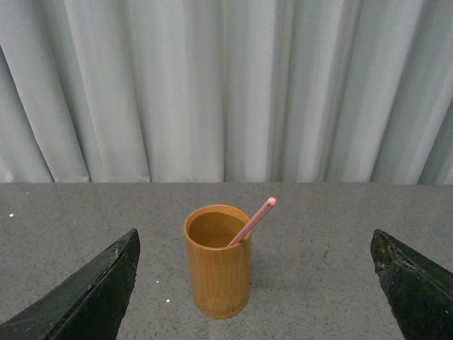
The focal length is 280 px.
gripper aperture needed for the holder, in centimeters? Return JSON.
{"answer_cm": 7.6}

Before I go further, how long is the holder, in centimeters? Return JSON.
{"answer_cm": 15.0}

